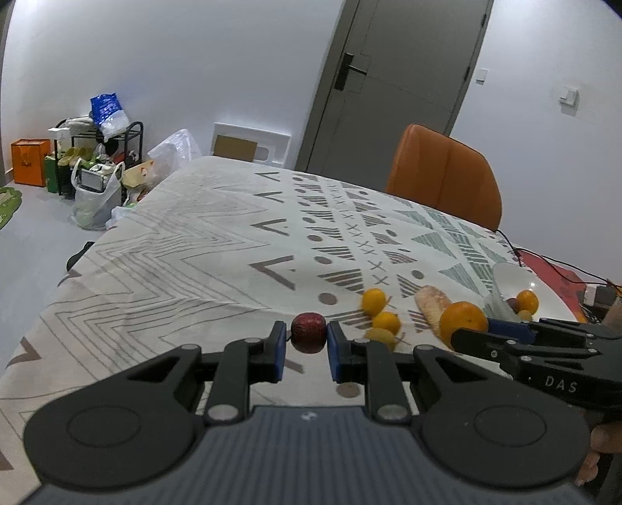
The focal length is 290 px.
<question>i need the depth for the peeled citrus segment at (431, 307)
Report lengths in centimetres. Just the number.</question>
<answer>28.0</answer>
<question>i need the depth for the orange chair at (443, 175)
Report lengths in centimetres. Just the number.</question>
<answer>81.5</answer>
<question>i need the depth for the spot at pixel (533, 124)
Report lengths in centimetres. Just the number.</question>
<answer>92.0</answer>
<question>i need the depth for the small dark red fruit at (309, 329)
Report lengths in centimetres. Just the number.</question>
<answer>13.8</answer>
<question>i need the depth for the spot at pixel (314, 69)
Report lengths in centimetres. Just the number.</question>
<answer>135.9</answer>
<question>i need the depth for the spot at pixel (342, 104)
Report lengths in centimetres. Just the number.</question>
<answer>148.7</answer>
